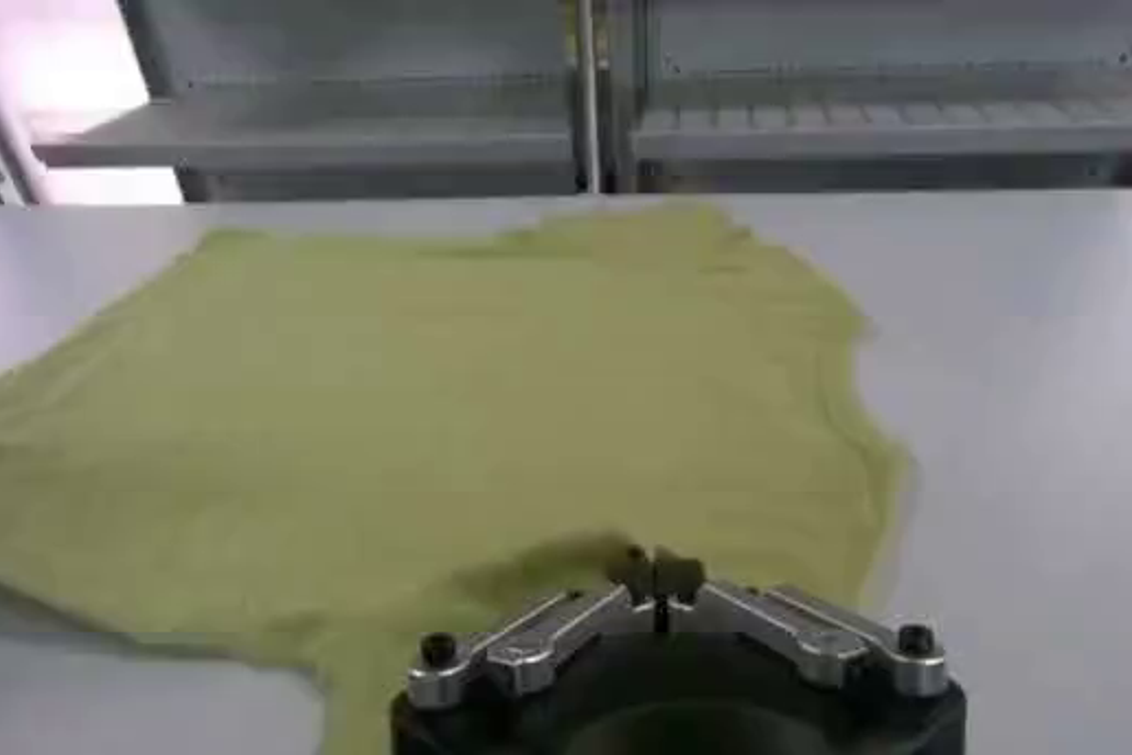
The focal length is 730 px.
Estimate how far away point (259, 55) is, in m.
1.409
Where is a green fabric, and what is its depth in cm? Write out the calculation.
Location: (347, 444)
Opposite edges: (49, 603), (846, 297)
Apparent size = √((846 − 49)² + (603 − 297)²) = 854 px
Actual size ≈ 45.9 cm
Distance from the camera = focal length × actual size ÷ apparent size = 730 × 45.9 ÷ 854 = 39.2 cm
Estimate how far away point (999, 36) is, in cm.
127.6
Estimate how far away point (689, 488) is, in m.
0.346
